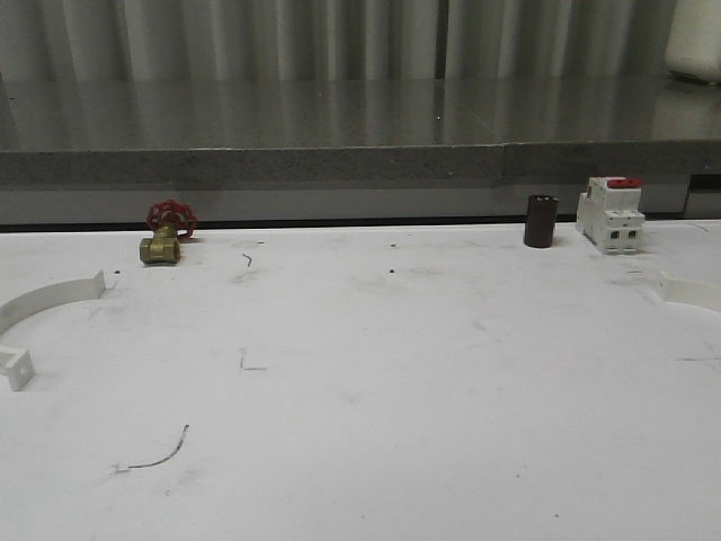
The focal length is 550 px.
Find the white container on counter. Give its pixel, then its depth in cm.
(693, 46), 101.4 cm
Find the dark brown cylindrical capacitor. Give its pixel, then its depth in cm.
(541, 211), 57.5 cm
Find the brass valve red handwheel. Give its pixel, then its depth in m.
(172, 221), 0.600 m
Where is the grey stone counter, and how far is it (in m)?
(73, 131), 1.326 m
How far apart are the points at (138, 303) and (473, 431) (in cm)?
32.1
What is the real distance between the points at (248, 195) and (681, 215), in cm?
52.0
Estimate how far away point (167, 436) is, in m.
0.341
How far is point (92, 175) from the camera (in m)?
0.628
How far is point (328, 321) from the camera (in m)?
0.466
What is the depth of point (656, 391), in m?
0.375
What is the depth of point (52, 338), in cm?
44.2
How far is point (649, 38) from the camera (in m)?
1.263
